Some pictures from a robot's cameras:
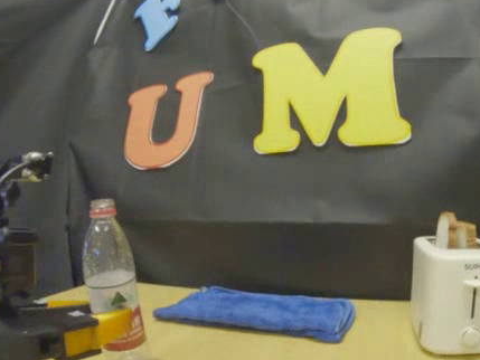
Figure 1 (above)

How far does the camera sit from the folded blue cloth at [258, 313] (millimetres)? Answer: 573
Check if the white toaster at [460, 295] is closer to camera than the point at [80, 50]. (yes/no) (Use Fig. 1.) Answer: Yes.
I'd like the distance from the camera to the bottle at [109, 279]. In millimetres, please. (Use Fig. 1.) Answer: 334
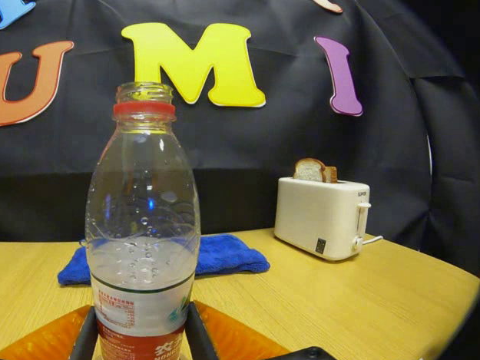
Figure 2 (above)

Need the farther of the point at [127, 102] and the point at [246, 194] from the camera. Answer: point at [246, 194]
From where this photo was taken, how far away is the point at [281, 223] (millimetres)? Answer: 513
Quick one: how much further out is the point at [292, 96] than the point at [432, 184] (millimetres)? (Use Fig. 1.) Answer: 217
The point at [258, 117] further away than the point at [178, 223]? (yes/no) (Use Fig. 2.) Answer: Yes.
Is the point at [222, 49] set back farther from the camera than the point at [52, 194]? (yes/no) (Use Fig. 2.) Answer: Yes.
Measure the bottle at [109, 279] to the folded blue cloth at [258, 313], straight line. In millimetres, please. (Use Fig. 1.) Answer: 327
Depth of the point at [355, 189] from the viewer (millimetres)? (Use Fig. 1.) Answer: 693
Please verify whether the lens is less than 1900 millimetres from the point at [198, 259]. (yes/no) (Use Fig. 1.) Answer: Yes.
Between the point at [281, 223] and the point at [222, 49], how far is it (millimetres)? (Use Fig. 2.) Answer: 476
